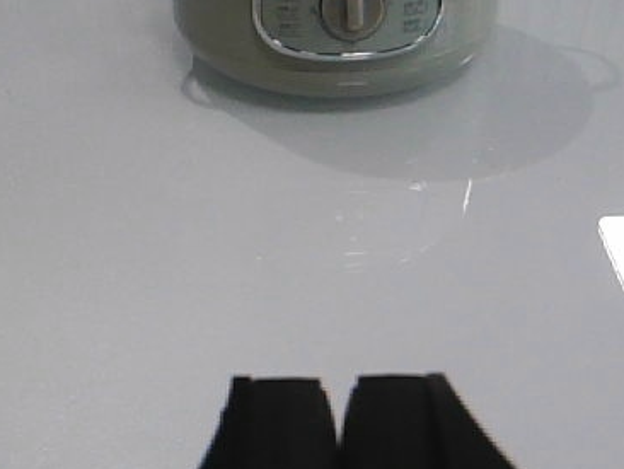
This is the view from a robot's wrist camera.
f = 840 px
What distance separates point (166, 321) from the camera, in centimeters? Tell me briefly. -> Seen from the camera, point (166, 321) lies at a depth of 42.6cm.
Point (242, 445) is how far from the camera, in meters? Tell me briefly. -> The camera is separated from point (242, 445) by 0.101m.
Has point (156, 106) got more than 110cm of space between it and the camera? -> no
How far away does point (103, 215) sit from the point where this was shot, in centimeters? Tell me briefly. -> Point (103, 215) sits 49.8cm from the camera.
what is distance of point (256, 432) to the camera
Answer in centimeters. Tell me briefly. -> The camera is separated from point (256, 432) by 10.5cm.
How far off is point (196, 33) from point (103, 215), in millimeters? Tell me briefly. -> Point (196, 33) lies at a distance from point (103, 215) of about 165mm.
